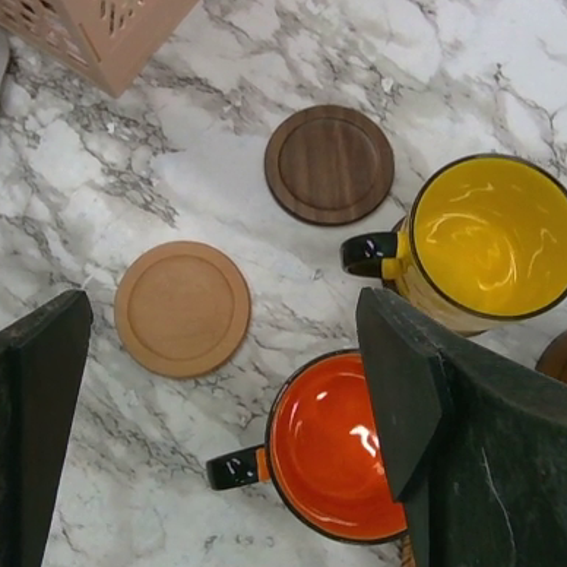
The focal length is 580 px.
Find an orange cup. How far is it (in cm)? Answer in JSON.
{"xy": [320, 452], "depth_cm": 34.3}
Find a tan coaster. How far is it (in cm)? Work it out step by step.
Pixel: (183, 294)
Opposite edges: (134, 357), (230, 261)
Apparent size = sqrt((230 - 134)^2 + (357 - 261)^2) = 136 px
Physical size ≈ 8.8 cm
Distance from the camera = focal length * physical size / apparent size = 580 * 8.8 / 136 = 37.5 cm
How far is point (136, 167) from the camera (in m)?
0.414
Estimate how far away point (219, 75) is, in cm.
43.1
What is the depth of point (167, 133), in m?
0.420
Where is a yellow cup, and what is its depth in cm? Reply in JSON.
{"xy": [488, 247], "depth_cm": 36.6}
